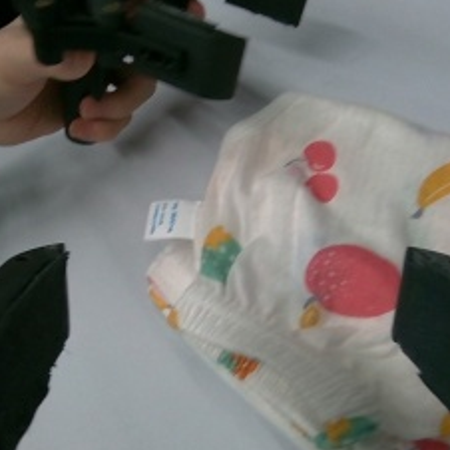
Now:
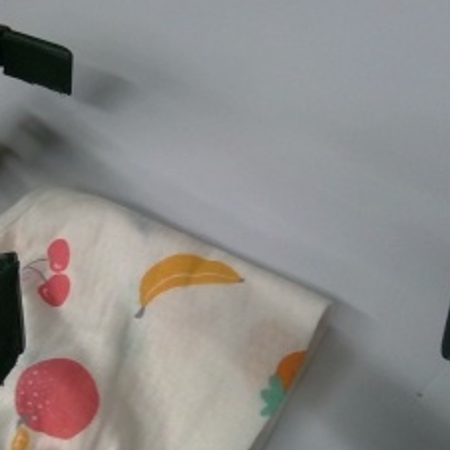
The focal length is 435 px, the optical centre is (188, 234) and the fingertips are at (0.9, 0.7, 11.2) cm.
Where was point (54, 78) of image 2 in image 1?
[283, 9]
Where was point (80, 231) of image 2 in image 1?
[348, 133]
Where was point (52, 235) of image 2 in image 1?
[311, 138]
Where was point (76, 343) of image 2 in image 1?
[357, 235]
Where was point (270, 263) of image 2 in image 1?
out of view
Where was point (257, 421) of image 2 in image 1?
out of view
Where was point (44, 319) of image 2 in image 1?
[320, 211]
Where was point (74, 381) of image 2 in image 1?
[376, 264]
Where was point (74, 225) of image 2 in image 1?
[340, 127]
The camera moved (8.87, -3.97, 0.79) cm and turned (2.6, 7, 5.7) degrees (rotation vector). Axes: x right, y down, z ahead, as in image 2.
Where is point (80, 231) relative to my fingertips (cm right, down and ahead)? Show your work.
In image 1: (348, 133)
Lens distortion: small
Corrected for the turn = (348, 133) rotated by (-2.6, -7, -5.7) degrees = (280, 145)
Parallax in x = 280 − 80 = 200 px
Pixels from centre = 280 − 188 = 92 px
Depth = (focal length × move right − pixels from centre × move ahead) / parallax = (435 × 8.87 − 92 × 0.79) / 200 = (3858.45 − 72.68) / 200 = 3785.77 / 200 = 18.9 cm
Right of the camera = (x − centre x) × depth / focal length = (80 − 188) × 18.9 / 435 = -4.7 cm
Down from the camera = (y − centre y) × depth / focal length = (231 − 234) × 18.9 / 435 = -0.1 cm
From the fingertips = (right, down, depth) − fingertips = (-4.7, -0.1, 18.9) − (0.9, 0.7, 11.2) = (-5.6, -0.8, 7.7) cm
Would closing now pinch that exact spot? no
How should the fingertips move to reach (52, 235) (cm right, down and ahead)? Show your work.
In image 1: (311, 138)
Lens distortion: small
Corrected for the turn = (311, 138) rotated by (-2.6, -7, -5.7) degrees = (246, 152)
Parallax in x = 246 − 52 = 194 px
Pixels from centre = 246 − 188 = 58 px
Depth = (focal length × move right − pixels from centre × move ahead) / parallax = (435 × 8.87 − 58 × 0.79) / 194 = (3858.45 − 45.82) / 194 = 3812.63 / 194 = 19.7 cm
Right of the camera = (x − centre x) × depth / focal length = (52 − 188) × 19.7 / 435 = -6.2 cm
Down from the camera = (y − centre y) × depth / focal length = (235 − 234) × 19.7 / 435 = 0.0 cm
From the fingertips = (right, down, depth) − fingertips = (-6.2, 0.0, 19.7) − (0.9, 0.7, 11.2) = (-7.1, -0.7, 8.5) cm
Would closing now pinch that exact spot? no
